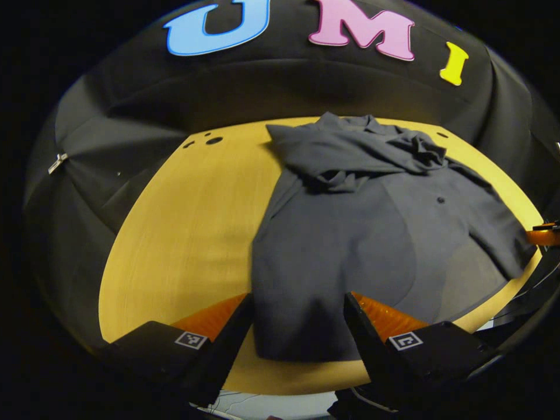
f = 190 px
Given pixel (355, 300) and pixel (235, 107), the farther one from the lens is pixel (235, 107).
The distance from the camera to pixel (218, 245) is 0.235 metres.
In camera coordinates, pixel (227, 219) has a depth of 0.267 metres.
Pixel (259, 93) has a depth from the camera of 0.471 metres.
